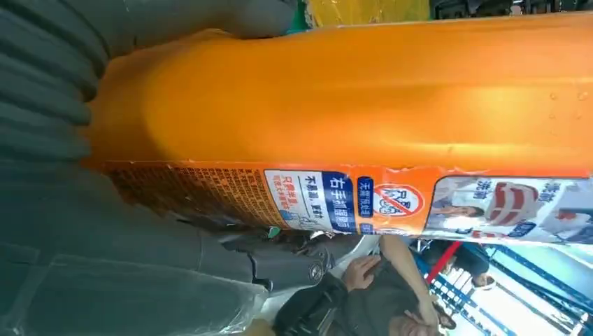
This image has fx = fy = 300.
The surface at (290, 108) appears at a camera distance of 8.2 cm.
Looking through the camera, the surface at (252, 113) is about 8.5 cm away.
